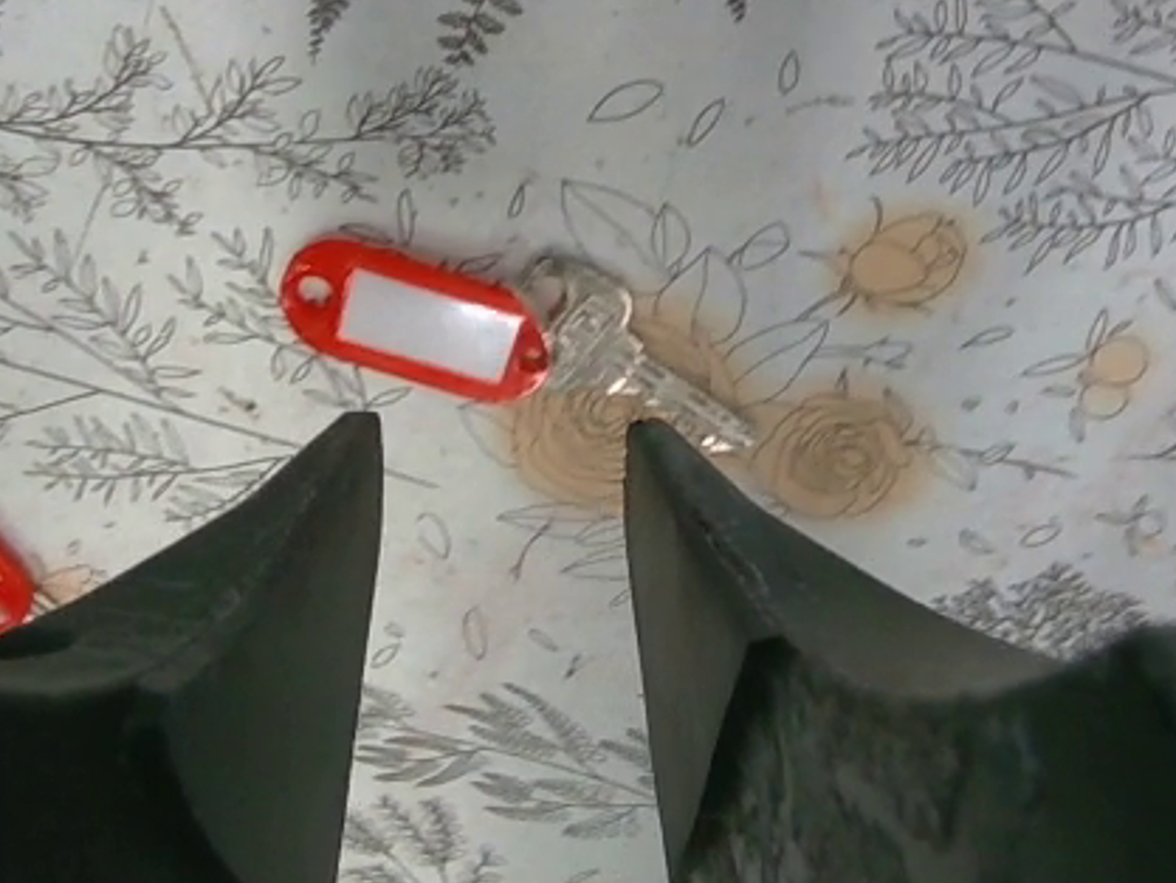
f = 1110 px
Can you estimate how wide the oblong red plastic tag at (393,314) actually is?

2.1 centimeters

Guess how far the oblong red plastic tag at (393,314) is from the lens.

19.1 centimeters

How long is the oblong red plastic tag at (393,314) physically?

4.8 centimeters

